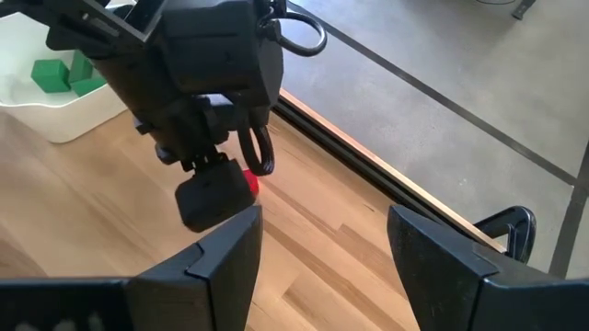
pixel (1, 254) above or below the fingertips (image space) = below
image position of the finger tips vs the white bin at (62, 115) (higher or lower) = lower
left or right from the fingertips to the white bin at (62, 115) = left
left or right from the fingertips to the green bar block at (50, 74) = left
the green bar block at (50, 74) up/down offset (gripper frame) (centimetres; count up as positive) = 3
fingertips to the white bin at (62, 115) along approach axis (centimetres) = 24
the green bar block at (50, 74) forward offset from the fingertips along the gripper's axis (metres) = 0.30
